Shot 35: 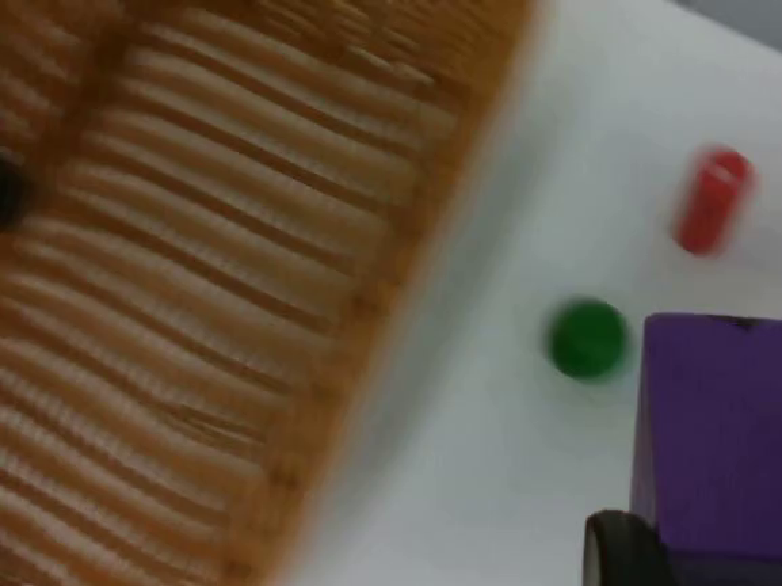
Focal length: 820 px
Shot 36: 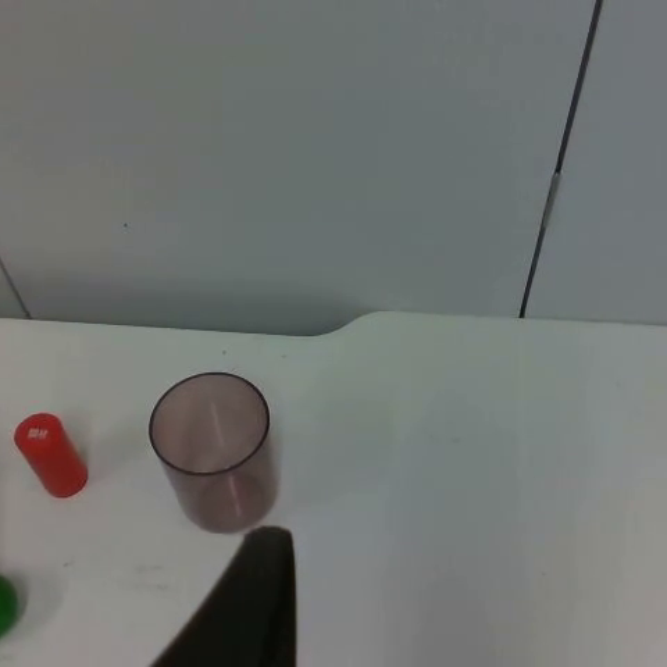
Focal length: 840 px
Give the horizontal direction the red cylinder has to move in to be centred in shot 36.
right
